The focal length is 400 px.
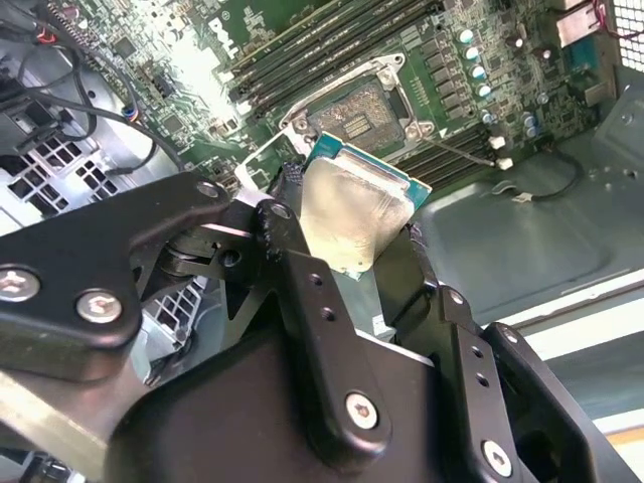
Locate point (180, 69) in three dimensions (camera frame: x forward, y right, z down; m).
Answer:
(0.284, -0.100, -0.121)

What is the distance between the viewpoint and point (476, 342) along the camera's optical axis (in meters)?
0.10

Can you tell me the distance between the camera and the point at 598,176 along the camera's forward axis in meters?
0.26

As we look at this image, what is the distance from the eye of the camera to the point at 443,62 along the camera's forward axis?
0.907 feet

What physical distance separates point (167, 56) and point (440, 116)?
7.96 inches

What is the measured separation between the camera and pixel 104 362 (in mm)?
58

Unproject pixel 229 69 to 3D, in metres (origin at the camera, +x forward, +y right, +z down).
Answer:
(0.278, -0.063, -0.119)

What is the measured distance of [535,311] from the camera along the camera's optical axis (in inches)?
8.32

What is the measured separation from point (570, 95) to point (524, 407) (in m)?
0.28

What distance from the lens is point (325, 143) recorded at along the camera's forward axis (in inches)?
5.27

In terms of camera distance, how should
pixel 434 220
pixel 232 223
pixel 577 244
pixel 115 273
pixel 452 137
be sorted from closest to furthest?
pixel 115 273 < pixel 232 223 < pixel 577 244 < pixel 452 137 < pixel 434 220

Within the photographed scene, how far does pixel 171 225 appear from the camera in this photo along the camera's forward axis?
3.41 inches

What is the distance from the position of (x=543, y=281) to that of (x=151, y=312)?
0.28 m

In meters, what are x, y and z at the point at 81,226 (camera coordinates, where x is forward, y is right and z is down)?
(0.072, -0.044, -0.002)

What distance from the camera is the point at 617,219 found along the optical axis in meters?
0.23

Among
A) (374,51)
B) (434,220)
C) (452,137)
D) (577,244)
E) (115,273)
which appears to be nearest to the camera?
(115,273)

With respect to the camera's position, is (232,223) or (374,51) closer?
(232,223)

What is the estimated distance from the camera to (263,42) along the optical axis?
0.893 feet

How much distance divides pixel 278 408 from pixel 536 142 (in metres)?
0.32

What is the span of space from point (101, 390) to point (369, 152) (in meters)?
0.28

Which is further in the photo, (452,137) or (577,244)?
(452,137)

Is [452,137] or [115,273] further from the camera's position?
[452,137]

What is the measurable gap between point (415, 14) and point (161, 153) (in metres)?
0.22
